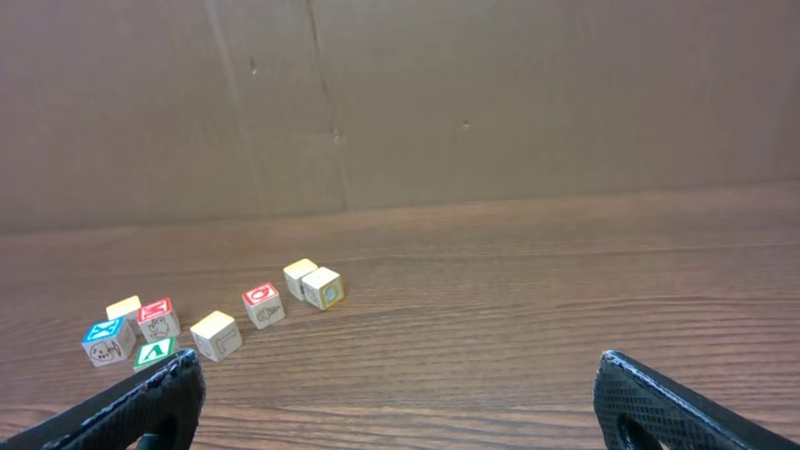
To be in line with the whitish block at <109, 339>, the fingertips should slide 27cm to the left.
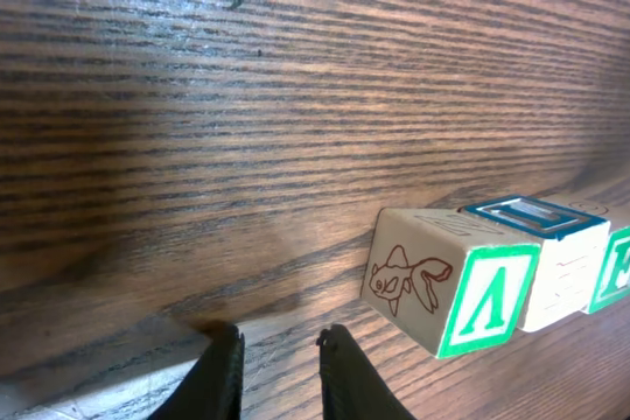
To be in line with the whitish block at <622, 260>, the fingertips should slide 11cm to the right.
